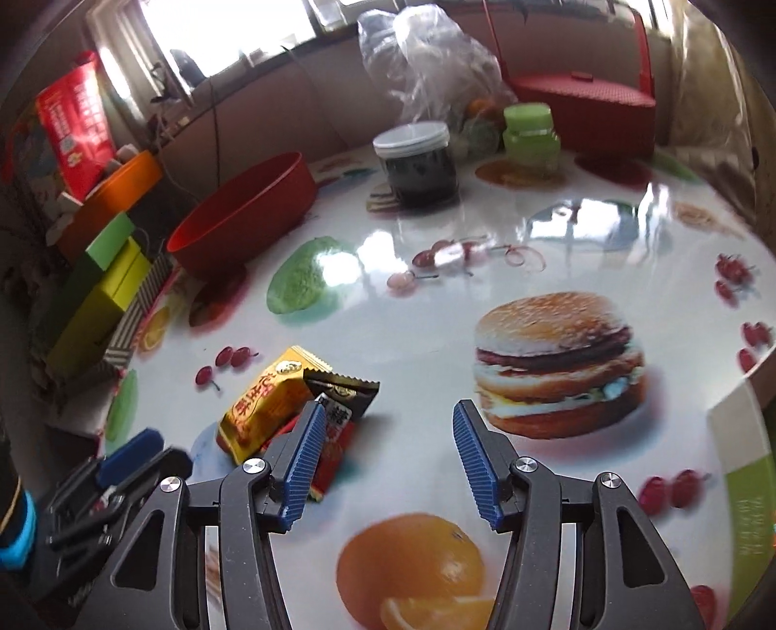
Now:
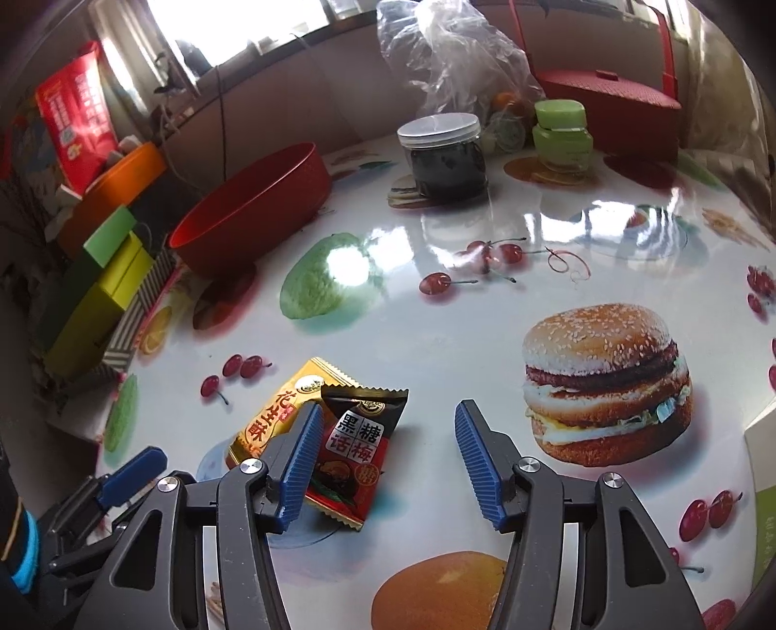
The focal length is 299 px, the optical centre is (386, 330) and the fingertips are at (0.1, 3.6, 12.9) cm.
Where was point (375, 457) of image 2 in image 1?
[341, 437]
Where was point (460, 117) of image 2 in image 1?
[432, 126]
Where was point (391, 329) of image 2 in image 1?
[362, 320]
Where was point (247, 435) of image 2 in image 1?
[233, 411]
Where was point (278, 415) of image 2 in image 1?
[260, 392]
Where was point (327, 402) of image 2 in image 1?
[308, 384]
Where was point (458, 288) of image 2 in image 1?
[421, 283]
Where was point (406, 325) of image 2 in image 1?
[375, 316]
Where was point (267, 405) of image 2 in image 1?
[251, 385]
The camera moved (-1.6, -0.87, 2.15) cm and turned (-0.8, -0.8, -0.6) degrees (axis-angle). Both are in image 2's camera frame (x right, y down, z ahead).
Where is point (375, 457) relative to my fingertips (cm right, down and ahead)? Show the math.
Same point in image 1: (341, 437)
Lens distortion: too large to triangulate
Depth ≈ 11.8 cm
Right of the camera ≈ -0.5 cm
Down from the camera ≈ 5.4 cm
From the fingertips = (right, down, depth) - fingertips = (-0.5, 5.4, 11.8) - (0.1, 3.6, 12.9) = (-0.6, 1.8, -1.1) cm
Between the fingers? maybe
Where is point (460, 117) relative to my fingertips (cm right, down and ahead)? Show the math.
Same point in image 1: (432, 126)
Lens distortion: too large to triangulate
Depth ≈ 20.2 cm
Right of the camera ≈ 6.3 cm
Down from the camera ≈ -18.2 cm
From the fingertips = (right, down, depth) - fingertips = (6.3, -18.2, 20.2) - (0.1, 3.6, 12.9) = (6.2, -21.8, 7.3) cm
Between the fingers? no
